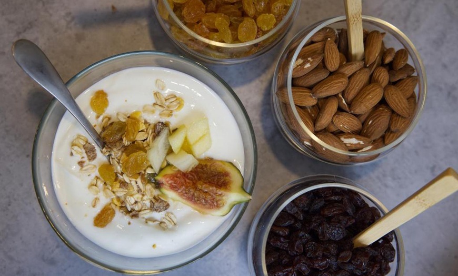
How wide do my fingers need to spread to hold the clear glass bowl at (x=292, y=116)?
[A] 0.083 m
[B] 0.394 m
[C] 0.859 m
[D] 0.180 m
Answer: [A]
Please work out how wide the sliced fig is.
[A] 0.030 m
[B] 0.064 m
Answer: [A]
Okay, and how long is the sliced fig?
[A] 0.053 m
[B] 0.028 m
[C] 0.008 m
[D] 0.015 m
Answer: [A]
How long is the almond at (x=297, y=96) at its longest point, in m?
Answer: 0.022 m
